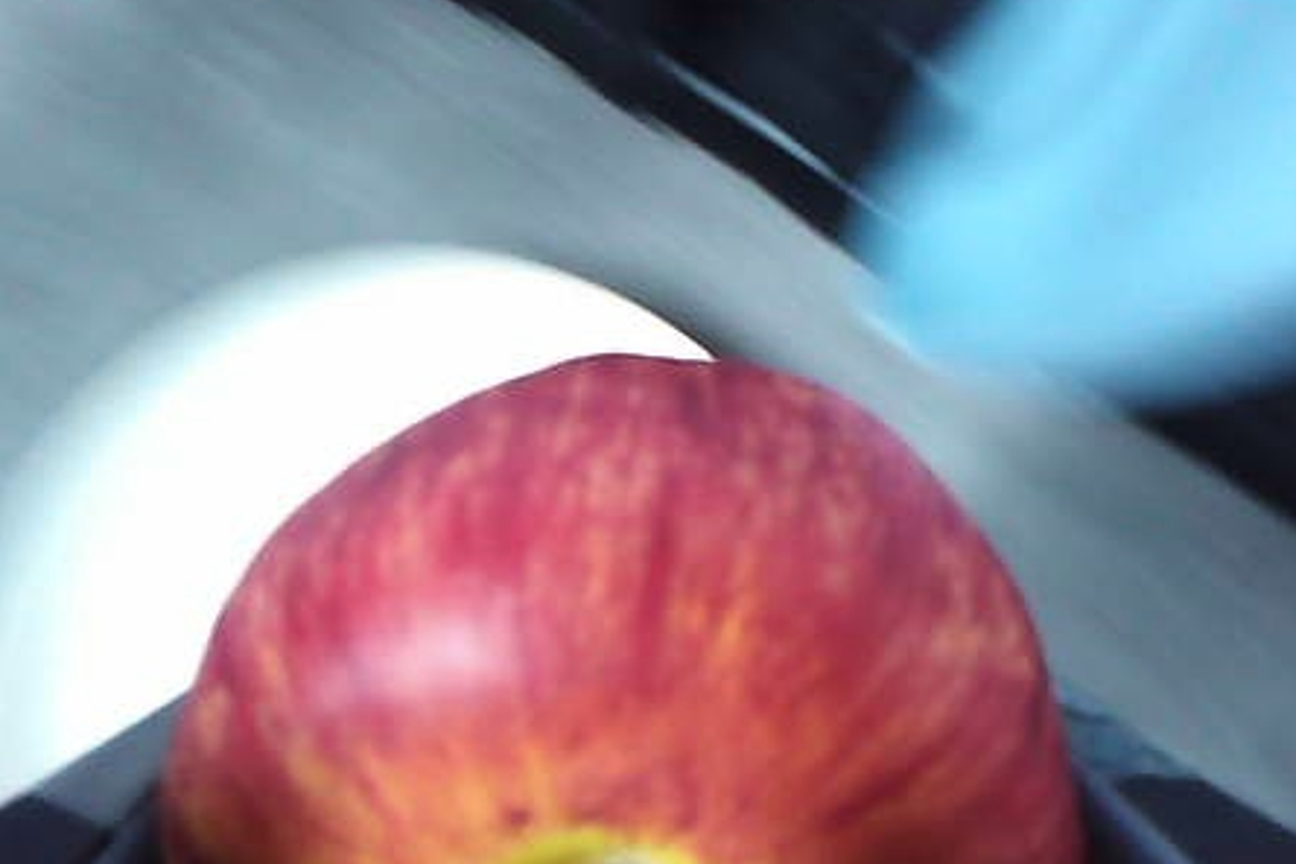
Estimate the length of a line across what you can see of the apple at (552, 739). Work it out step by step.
Real span: about 6.4 cm
Edges: (173, 739), (1061, 739)
Span in pixels = 1061 - 173 = 888 px
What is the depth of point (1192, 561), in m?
0.287
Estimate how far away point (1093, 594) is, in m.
0.288
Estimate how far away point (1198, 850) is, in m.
0.100
